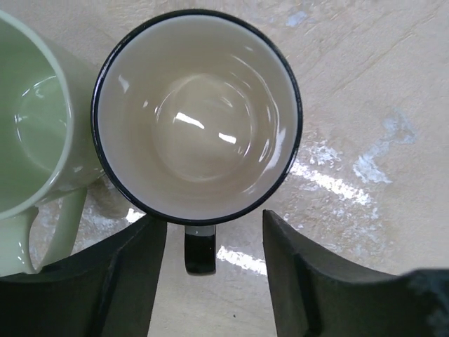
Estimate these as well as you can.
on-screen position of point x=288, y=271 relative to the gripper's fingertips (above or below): below
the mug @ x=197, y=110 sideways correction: 1.1 centimeters to the left
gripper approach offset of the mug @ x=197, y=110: 6.3 centimeters
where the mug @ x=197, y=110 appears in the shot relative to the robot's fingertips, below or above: above
